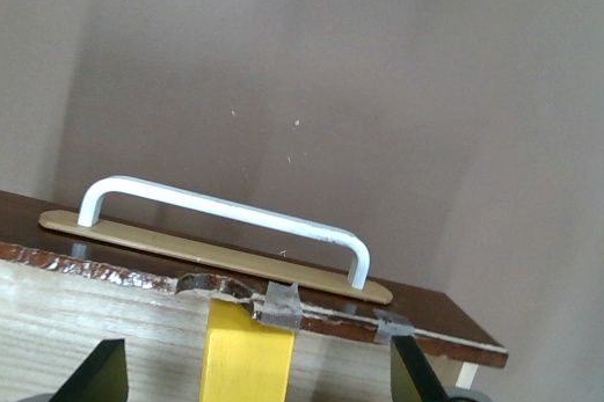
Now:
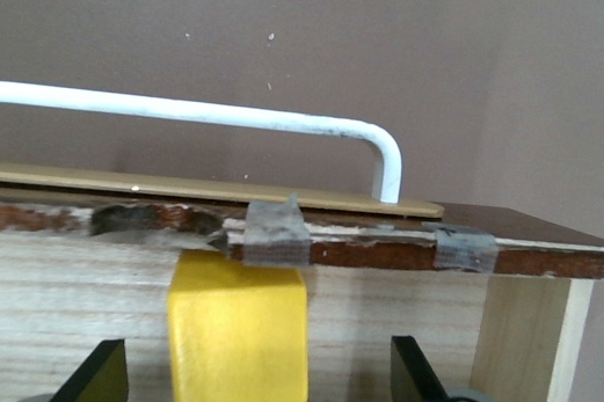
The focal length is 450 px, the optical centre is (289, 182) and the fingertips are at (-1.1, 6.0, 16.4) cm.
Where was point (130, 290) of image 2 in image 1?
[173, 312]
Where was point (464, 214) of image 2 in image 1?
[407, 299]
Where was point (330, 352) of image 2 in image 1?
[302, 374]
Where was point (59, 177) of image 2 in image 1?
[151, 245]
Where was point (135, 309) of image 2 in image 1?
[174, 325]
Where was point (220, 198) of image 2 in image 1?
[250, 273]
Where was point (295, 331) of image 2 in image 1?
[283, 364]
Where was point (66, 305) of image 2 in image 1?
[128, 315]
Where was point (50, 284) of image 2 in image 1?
[120, 300]
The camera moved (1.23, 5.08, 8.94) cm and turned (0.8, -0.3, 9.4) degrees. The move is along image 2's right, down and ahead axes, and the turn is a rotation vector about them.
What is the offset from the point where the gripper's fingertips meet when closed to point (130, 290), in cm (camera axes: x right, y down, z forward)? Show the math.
In image 1: (173, 312)
Lens distortion: small
Corrected for the turn = (173, 312) rotated by (-0.8, 0.3, -9.4) degrees = (198, 336)
Parallax in x = 198 − 130 = 68 px
Pixels from centre = 198 − 289 = -91 px
Depth = (focal length × move right − pixels from centre × move ahead) / parallax = (450 × 1.23 − (-91) × 8.94) / 68 = (553.5 − (-813.54)) / 68 = 1367.04 / 68 = 20.1 cm
Right of the camera = (x − centre x) × depth / focal length = (130 − 289) × 20.1 / 450 = -7.1 cm
Down from the camera = (y − centre y) × depth / focal length = (290 − 182) × 20.1 / 450 = 4.8 cm
From the fingertips = (right, down, depth) − fingertips = (-7.1, 4.8, 20.1) − (-1.1, 6.0, 16.4) = (-6.0, -1.2, 3.7) cm
Is that point where the fingertips would close? no
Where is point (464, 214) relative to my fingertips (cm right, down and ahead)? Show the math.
In image 1: (407, 299)
Lens distortion: small
Corrected for the turn = (407, 299) rotated by (-0.8, 0.3, -9.4) degrees = (428, 285)
Parallax in y = 285 − 214 = 71 px
Pixels from centre = 285 − 182 = 103 px
Depth = (focal length × move down − pixels from centre × move ahead) / parallax = (450 × 5.08 − 103 × 8.94) / 71 = (2286 − 920.82) / 71 = 1365.18 / 71 = 19.2 cm
Right of the camera = (x − centre x) × depth / focal length = (464 − 289) × 19.2 / 450 = 7.5 cm
Down from the camera = (y − centre y) × depth / focal length = (214 − 182) × 19.2 / 450 = 1.4 cm
From the fingertips = (right, down, depth) − fingertips = (7.5, 1.4, 19.2) − (-1.1, 6.0, 16.4) = (8.6, -4.6, 2.8) cm
Is that point where the fingertips would close? no
